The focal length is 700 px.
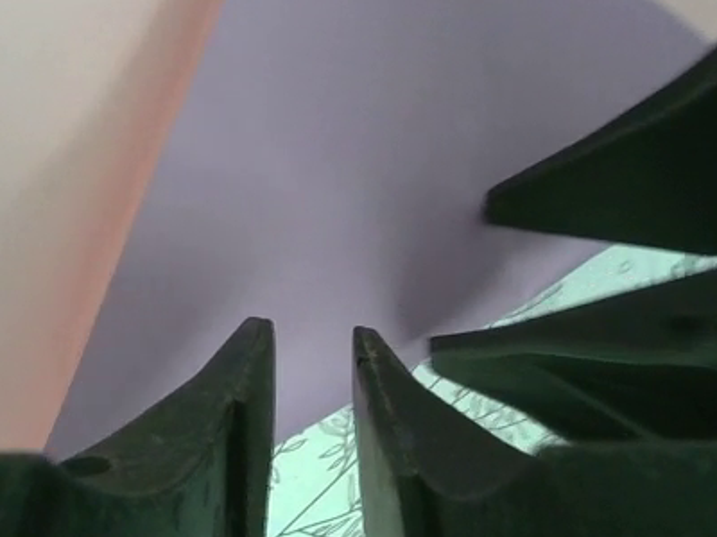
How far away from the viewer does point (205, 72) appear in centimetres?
20.0

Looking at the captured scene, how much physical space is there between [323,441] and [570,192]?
109 millimetres

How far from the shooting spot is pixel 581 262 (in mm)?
287

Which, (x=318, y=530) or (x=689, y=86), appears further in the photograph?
(x=318, y=530)

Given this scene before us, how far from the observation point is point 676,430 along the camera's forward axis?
16.2cm

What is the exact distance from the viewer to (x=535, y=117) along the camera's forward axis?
0.875 feet

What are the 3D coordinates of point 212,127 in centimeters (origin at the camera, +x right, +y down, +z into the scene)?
(-4.3, -4.1, 20.2)

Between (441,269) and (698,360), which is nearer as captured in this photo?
(698,360)

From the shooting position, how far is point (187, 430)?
90 mm

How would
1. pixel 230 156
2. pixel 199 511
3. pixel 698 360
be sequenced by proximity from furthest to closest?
pixel 230 156 → pixel 698 360 → pixel 199 511

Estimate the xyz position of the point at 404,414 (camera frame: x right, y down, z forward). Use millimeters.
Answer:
(6, 20, 96)

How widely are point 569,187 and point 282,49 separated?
3.77 inches

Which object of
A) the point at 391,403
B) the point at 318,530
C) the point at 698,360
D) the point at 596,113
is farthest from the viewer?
the point at 596,113

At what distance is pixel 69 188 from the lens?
18.2cm

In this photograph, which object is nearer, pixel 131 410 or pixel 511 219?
pixel 131 410

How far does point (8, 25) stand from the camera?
172 mm

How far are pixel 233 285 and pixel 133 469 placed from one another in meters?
0.13

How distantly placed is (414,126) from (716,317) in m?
0.13

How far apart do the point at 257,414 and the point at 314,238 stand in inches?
4.44

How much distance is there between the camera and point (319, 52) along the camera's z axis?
219 millimetres

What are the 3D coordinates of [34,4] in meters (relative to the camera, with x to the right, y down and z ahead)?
(-0.085, -0.069, 0.175)

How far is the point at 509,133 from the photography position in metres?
0.26

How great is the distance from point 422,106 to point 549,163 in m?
0.05
